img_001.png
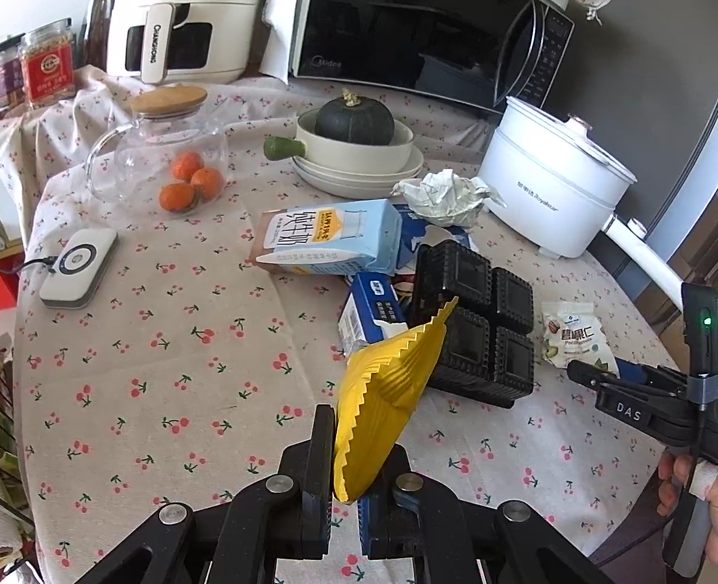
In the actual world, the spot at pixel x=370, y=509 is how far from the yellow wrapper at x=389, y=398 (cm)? 2.9
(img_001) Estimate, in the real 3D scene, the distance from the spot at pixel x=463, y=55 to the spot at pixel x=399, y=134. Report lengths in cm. 19.5
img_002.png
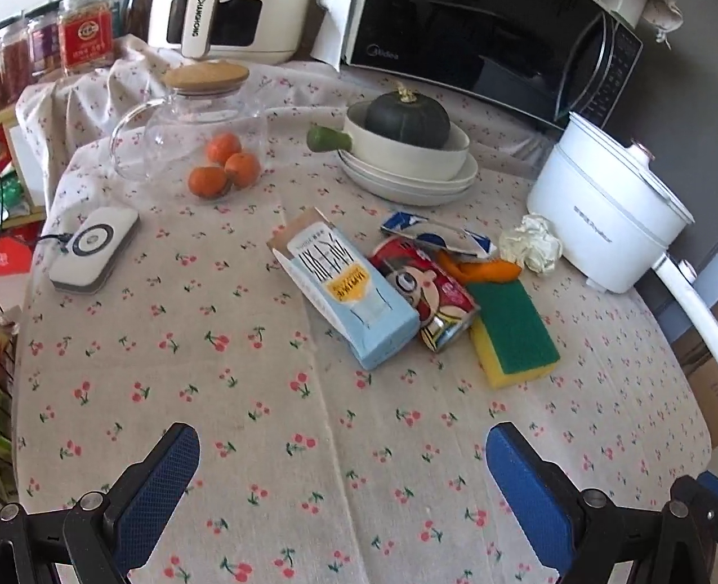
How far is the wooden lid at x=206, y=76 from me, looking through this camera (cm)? 25.6
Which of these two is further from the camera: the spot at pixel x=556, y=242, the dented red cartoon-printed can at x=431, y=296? spot at pixel x=556, y=242
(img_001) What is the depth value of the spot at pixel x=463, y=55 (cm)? 43.8
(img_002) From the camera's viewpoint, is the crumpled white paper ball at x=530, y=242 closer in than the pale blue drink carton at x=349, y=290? No
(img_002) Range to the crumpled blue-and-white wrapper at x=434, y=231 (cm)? 29.3
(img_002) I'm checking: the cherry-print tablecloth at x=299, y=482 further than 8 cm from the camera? Yes
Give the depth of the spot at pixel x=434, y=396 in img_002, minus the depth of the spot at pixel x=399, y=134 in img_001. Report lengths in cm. -20.0
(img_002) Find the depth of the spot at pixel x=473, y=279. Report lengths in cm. 28.8
